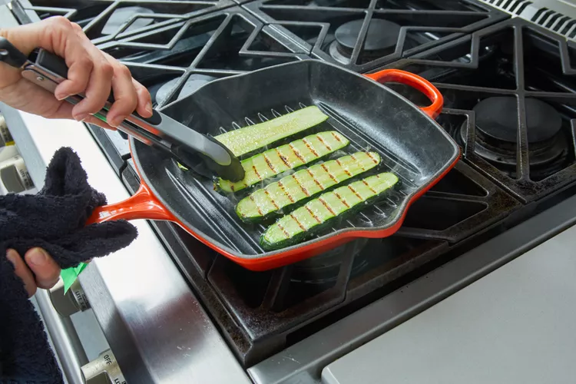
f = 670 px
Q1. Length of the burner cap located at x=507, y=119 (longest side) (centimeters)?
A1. 9.6 centimeters

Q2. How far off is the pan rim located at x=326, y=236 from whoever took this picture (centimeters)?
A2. 57.0 centimeters

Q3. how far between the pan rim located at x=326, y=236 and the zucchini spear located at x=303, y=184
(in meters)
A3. 0.141 meters

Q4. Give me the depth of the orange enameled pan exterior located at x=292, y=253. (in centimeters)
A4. 57.0 centimeters

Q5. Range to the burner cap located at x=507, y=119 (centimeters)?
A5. 75.5 centimeters

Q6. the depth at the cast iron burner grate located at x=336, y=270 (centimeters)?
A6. 65.6 centimeters

